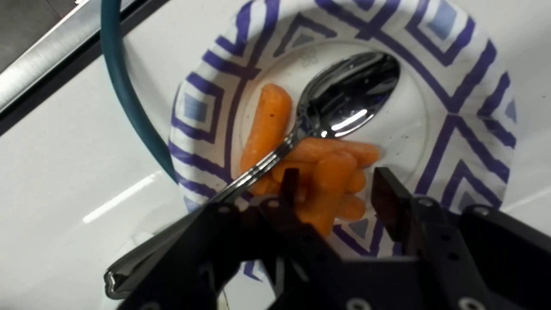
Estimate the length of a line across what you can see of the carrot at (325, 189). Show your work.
Actual span ≈ 1.7 cm
Edge pixels: (312, 184), (343, 197)
Apparent span = √((343 − 312)² + (197 − 184)²) = 34 px
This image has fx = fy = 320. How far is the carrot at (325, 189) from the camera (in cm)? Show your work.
Depth = focal length × actual span / apparent span = 320 × 1.7 / 34 = 16.0 cm
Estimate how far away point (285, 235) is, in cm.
9.7
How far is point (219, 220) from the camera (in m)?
0.11
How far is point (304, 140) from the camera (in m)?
0.16
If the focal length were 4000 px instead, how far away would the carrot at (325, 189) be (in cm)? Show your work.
Depth = focal length × actual span / apparent span = 4000 × 1.7 / 34 = 200.0 cm
